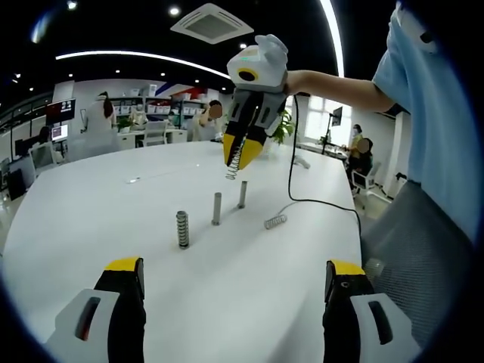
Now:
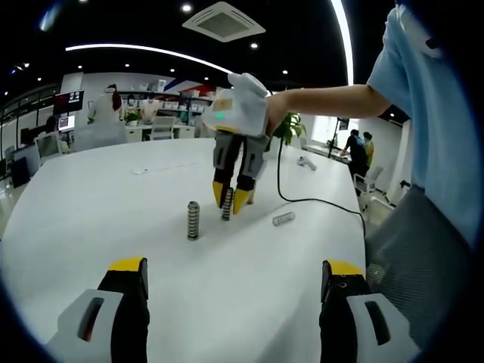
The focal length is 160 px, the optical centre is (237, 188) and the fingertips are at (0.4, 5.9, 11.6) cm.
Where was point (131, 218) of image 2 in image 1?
[125, 229]
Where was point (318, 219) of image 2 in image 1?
[312, 220]
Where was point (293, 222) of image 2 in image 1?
[285, 224]
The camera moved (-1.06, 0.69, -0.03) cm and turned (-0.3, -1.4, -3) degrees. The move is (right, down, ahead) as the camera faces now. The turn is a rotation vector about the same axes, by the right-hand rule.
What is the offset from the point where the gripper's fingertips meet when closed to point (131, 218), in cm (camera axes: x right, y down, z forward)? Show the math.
In image 1: (125, 229)
Lens distortion: too large to triangulate
Estimated depth: about 22.5 cm
Right of the camera: about -17.9 cm
Down from the camera: about 5.2 cm
From the fingertips = (right, down, depth) - fingertips = (-17.9, 5.2, 22.5) - (0.4, 5.9, 11.6) = (-18.3, -0.7, 10.9) cm
Is that point where the fingertips would close? no
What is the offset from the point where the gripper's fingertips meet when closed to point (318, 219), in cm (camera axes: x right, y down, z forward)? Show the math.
In image 1: (312, 220)
Lens distortion: small
Without the rotation = (312, 220) rotated by (0.3, 1.4, 3) degrees = (315, 224)
Parallax in y = 224 - 219 = 5 px, too small to triangulate
Estimated depth: about 32.0 cm
Right of the camera: about 17.9 cm
Down from the camera: about 7.0 cm
From the fingertips = (right, down, depth) - fingertips = (17.9, 7.0, 32.0) - (0.4, 5.9, 11.6) = (17.5, 1.1, 20.4) cm
Is that point where the fingertips would close? no
